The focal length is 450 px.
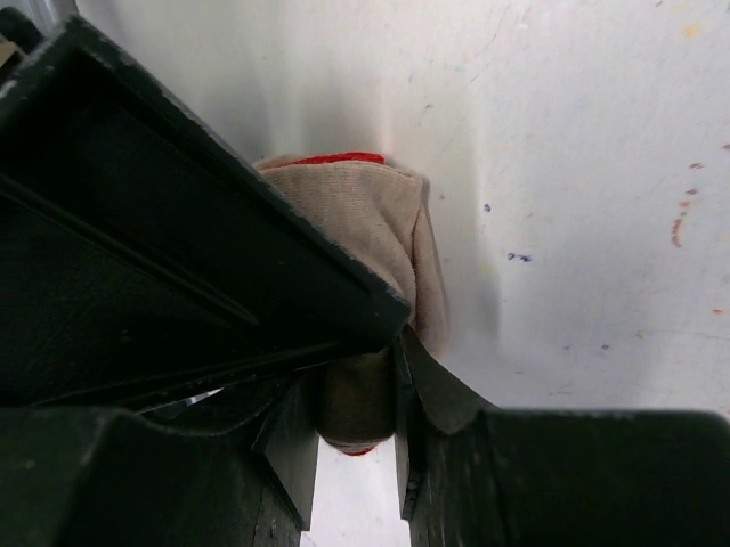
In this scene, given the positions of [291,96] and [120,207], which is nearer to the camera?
[120,207]

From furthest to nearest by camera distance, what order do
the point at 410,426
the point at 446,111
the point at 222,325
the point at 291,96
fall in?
1. the point at 291,96
2. the point at 446,111
3. the point at 222,325
4. the point at 410,426

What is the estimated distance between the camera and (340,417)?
117 millimetres

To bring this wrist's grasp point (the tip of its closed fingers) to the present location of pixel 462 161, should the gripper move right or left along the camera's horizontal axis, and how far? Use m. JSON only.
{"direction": "right", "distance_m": 0.029}

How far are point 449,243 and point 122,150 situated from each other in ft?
0.289

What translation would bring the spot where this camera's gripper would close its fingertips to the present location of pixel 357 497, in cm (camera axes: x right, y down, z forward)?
(-0.3, 9.7, 7.8)

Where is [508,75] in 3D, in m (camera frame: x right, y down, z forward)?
(0.031, -0.045, 0.103)

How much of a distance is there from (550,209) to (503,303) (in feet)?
0.106

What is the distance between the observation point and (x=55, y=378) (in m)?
0.075

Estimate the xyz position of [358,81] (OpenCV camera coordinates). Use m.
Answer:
(-0.004, -0.053, 0.124)

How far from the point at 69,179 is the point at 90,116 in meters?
0.010

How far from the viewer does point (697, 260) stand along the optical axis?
0.324 feet

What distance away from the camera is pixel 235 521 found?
63mm

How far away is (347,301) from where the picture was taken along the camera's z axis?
9.4 cm

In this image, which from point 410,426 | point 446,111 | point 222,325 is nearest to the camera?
point 410,426

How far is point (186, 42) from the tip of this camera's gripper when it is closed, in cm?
11.4

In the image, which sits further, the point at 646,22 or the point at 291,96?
the point at 291,96

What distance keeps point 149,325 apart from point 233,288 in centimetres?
1.6

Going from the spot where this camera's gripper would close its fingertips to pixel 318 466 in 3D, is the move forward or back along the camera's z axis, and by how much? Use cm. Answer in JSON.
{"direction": "forward", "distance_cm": 8.6}

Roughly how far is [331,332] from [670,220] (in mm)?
79

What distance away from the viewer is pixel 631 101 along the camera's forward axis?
0.304ft

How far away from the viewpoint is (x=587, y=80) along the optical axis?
0.313ft

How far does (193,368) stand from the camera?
8.5 cm

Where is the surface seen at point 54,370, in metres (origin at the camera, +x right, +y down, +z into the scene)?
(-0.054, 0.017, 0.075)

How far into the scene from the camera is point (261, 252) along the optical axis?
0.275 ft

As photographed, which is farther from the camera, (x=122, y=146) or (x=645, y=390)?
(x=645, y=390)

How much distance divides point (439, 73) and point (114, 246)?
0.275 feet
